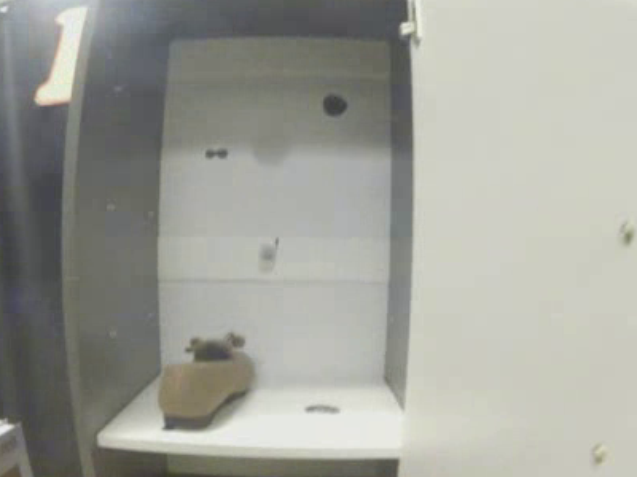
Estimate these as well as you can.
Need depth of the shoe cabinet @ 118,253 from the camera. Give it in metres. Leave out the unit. 0.608
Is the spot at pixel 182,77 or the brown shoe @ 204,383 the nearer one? brown shoe @ 204,383
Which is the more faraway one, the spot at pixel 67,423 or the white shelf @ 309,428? spot at pixel 67,423
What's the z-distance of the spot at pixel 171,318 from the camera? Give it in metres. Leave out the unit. 0.774
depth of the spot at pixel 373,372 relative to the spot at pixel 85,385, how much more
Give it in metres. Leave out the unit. 0.287
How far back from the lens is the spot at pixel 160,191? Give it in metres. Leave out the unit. 0.780
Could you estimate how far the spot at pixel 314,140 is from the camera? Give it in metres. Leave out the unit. 0.785
